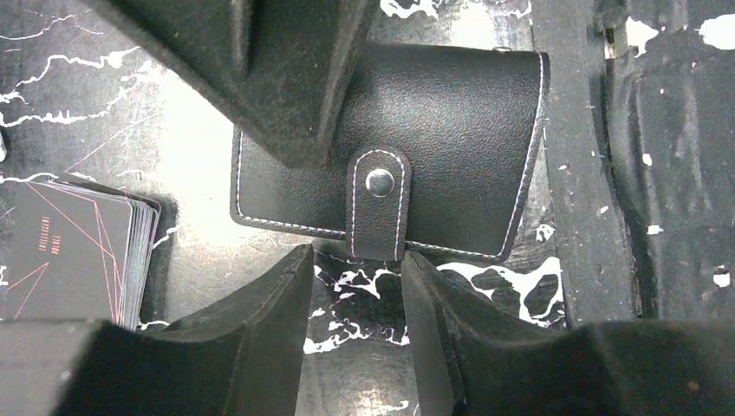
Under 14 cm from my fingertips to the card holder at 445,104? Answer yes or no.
Yes.
